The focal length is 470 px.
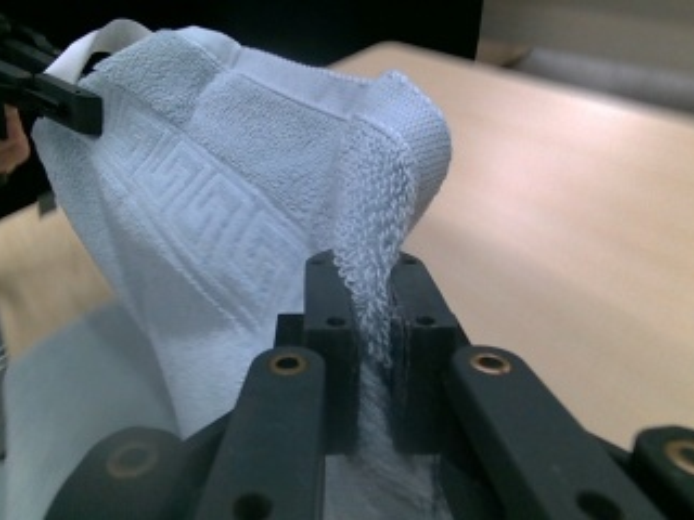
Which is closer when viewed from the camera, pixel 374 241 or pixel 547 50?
pixel 374 241

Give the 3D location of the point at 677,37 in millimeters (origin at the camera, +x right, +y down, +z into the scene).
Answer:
(844, -570, 1253)

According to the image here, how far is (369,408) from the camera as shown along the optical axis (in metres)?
0.09

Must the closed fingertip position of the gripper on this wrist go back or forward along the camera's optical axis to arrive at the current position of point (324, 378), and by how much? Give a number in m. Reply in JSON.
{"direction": "back", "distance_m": 0.046}

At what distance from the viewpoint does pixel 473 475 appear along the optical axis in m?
0.07

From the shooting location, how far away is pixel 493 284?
0.34 m

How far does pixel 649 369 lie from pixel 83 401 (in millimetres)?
361

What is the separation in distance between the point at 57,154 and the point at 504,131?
0.41m

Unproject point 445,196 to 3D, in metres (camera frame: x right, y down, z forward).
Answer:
(0.087, -0.057, 0.428)

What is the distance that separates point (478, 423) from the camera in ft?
0.20

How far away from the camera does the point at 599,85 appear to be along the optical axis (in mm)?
1640

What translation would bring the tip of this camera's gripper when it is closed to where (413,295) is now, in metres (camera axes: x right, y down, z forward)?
(0.010, 0.000, -0.026)

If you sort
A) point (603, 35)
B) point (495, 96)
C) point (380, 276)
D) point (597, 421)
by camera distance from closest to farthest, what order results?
1. point (380, 276)
2. point (597, 421)
3. point (495, 96)
4. point (603, 35)

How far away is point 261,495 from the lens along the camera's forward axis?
1.87 inches

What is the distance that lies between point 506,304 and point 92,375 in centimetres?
29.8

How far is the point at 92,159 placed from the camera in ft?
0.78

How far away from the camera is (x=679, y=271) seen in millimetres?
332

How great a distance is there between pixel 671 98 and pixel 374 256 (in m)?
1.77

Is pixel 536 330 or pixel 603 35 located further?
pixel 603 35

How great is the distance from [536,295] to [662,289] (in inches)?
3.10

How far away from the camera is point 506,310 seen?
32.7cm

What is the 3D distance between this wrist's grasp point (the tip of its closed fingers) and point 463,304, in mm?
237

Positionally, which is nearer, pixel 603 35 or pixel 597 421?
pixel 597 421

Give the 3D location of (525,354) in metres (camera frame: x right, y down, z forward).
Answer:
(0.111, 0.059, 0.300)

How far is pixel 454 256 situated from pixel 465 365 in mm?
308

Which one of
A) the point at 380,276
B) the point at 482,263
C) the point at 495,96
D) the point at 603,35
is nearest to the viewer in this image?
the point at 380,276

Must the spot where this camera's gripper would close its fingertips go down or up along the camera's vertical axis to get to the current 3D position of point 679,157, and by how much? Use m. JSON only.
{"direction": "up", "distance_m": 0.095}
